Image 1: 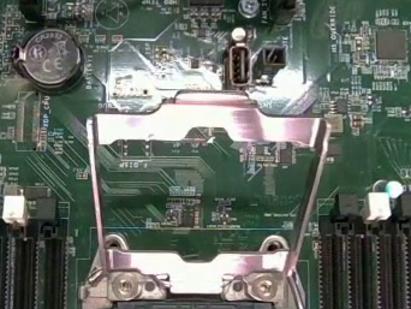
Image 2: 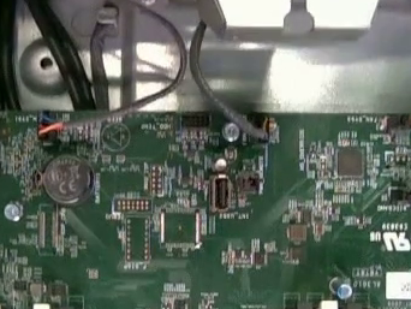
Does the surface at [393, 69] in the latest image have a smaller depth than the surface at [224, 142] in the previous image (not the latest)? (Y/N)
N
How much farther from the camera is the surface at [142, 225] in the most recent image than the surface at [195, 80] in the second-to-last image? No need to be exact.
3 cm
